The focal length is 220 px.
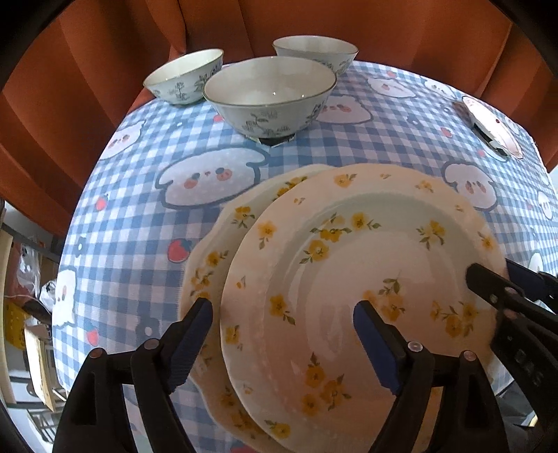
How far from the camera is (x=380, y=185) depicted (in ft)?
0.43

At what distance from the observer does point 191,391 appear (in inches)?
5.08

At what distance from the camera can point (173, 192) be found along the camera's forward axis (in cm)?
19.7

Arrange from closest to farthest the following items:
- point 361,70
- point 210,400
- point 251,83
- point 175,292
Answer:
point 210,400 < point 175,292 < point 251,83 < point 361,70

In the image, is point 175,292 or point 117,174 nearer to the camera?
point 175,292

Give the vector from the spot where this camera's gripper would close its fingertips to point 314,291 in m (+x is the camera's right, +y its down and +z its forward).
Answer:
(0.021, -0.004, 0.002)

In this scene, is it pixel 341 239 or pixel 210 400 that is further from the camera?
pixel 341 239

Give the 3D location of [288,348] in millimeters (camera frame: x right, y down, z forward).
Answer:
(4, 61, 113)

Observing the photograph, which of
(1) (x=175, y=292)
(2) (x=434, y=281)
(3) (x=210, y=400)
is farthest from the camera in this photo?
(1) (x=175, y=292)

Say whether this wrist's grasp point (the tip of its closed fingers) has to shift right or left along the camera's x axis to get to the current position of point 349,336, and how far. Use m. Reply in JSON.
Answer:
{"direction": "right", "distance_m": 0.044}

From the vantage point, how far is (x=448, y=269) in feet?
0.41

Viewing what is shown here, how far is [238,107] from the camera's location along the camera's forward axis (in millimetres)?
136

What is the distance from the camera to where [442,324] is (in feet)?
0.38

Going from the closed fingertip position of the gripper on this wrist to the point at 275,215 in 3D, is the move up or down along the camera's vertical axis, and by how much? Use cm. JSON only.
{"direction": "up", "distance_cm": 5.2}

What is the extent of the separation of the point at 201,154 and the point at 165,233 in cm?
9.8

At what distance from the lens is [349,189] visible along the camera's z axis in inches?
5.17

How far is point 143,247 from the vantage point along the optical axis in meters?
0.18

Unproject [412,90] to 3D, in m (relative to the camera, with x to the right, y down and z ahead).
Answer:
(0.250, -0.292, 0.273)

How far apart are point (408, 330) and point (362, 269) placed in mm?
57

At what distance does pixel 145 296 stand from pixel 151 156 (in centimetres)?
17.7

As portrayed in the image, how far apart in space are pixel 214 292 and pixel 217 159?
0.478ft

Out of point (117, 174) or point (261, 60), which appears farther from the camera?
point (117, 174)

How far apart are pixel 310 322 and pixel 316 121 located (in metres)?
0.22

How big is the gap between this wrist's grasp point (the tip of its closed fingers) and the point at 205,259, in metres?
0.05

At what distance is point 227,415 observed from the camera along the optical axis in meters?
0.09

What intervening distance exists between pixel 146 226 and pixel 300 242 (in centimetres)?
15.7

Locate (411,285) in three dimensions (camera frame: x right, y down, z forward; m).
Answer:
(0.094, 0.030, 0.132)
